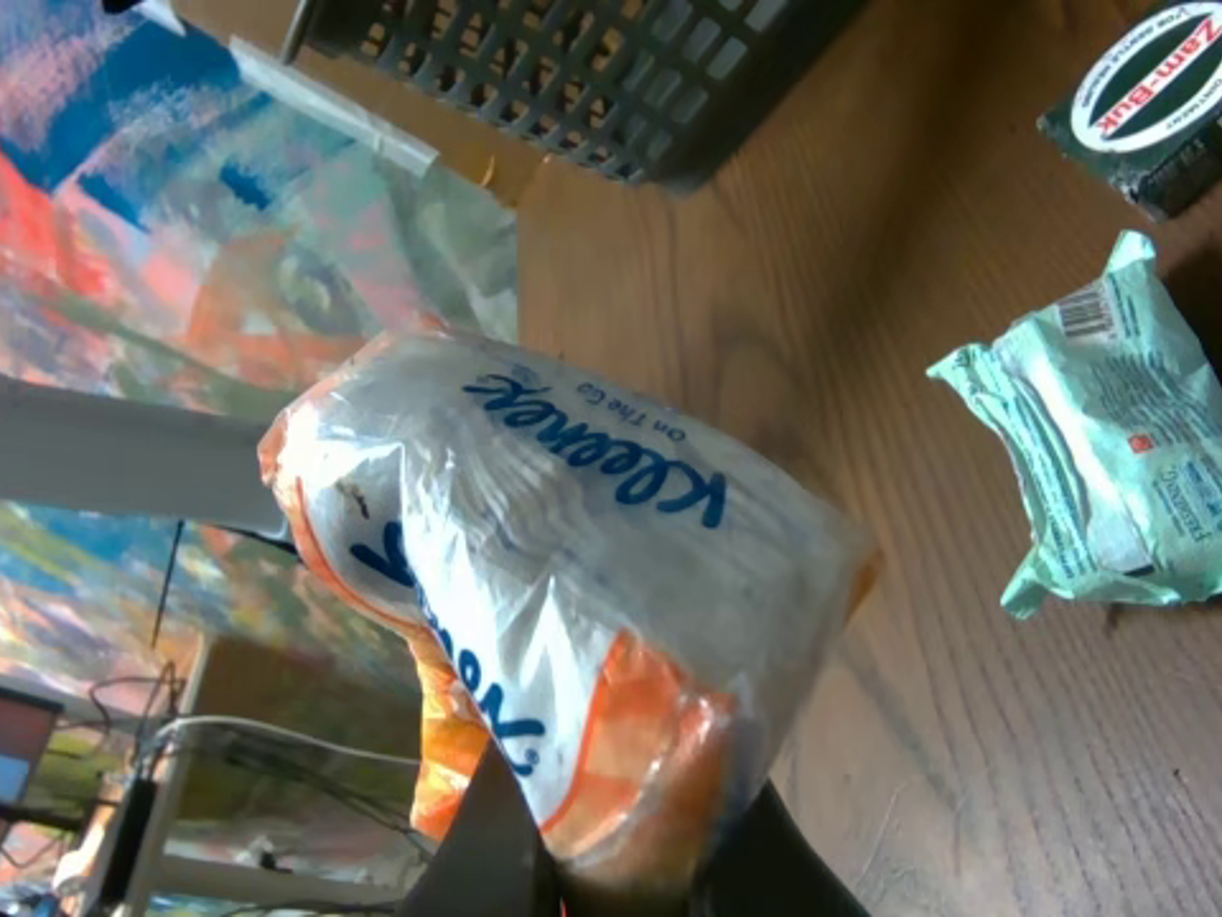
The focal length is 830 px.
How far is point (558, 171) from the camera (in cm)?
87.8
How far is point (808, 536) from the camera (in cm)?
7.9
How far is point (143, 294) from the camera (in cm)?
106.1
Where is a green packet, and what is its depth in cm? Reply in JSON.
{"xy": [1167, 523], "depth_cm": 22.0}
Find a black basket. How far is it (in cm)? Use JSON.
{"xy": [635, 85], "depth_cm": 51.9}
